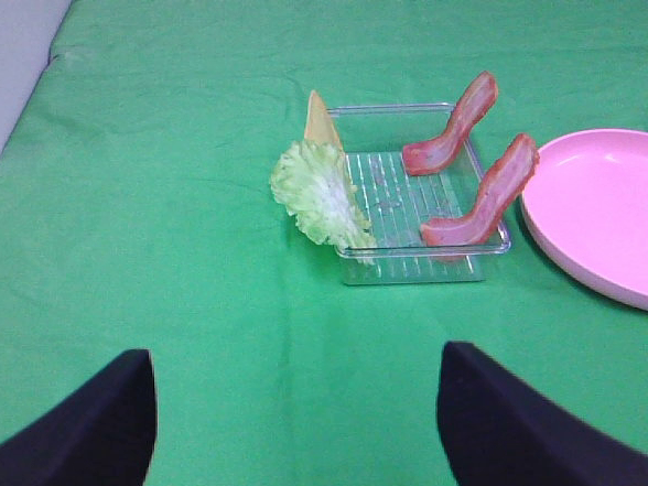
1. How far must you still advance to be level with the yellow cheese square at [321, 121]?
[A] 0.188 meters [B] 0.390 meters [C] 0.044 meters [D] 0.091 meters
[B]
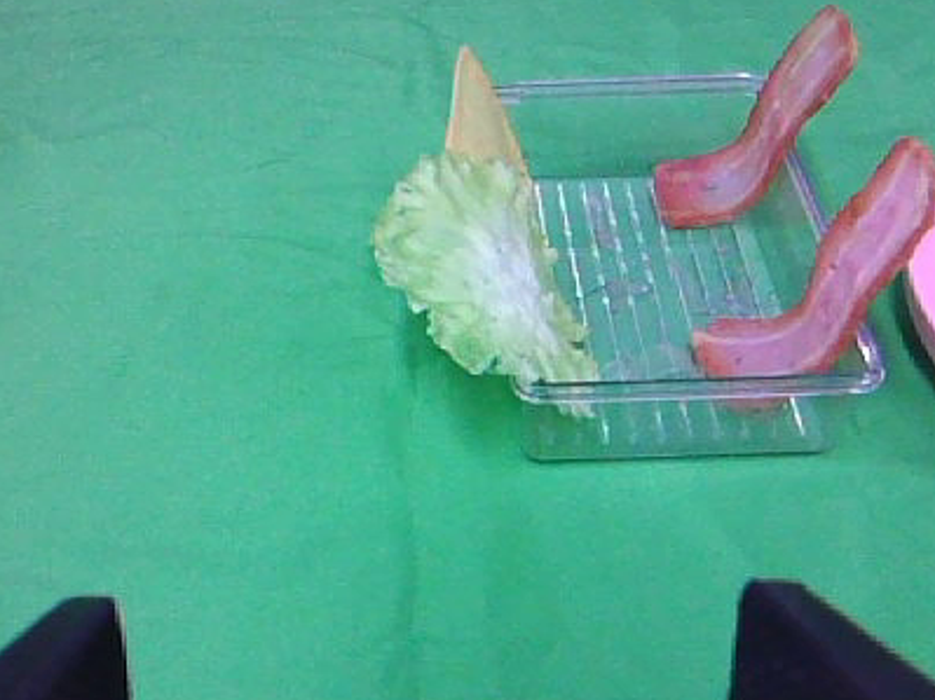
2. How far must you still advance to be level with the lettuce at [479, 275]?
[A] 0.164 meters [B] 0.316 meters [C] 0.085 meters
[B]
